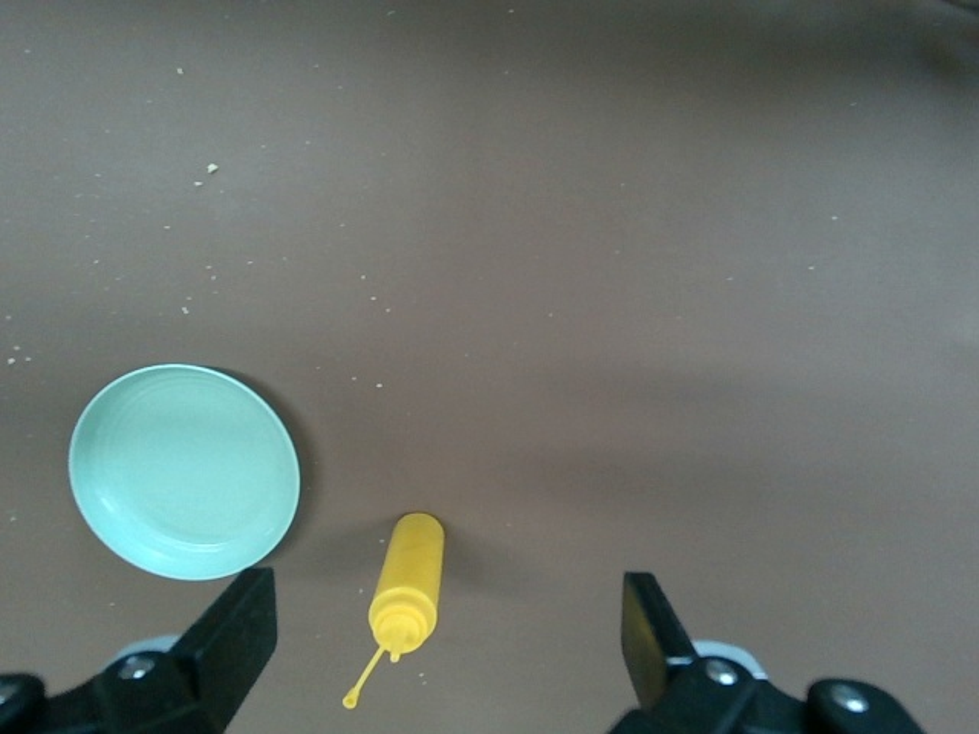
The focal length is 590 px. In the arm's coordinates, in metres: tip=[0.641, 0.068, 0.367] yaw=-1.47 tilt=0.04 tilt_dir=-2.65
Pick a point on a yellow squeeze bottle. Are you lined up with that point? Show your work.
Yellow squeeze bottle: at (403, 615)
Spot straight below the gripper: (470, 374)
Offset right in the image ≈ -0.048 m
Offset up in the image ≈ -0.144 m
Image right, in the arm's axes = (cos(yaw), sin(yaw)) = (cos(-1.47), sin(-1.47)) = (0.101, -0.995)
Image up, in the arm's axes = (-sin(yaw), cos(yaw)) = (0.995, 0.101)
Move = offset right · image right + offset up · image up = -0.048 · (0.101, -0.995) + (-0.144) · (0.995, 0.101) = (-0.148, 0.033) m
New position = tip + move = (0.641, 0.068) + (-0.148, 0.033) = (0.493, 0.101) m
Length of the move = √((-0.148)² + 0.033²) = 0.152 m
Lined up (within 0.02 m)? 0.152 ≥ 0.02, so no
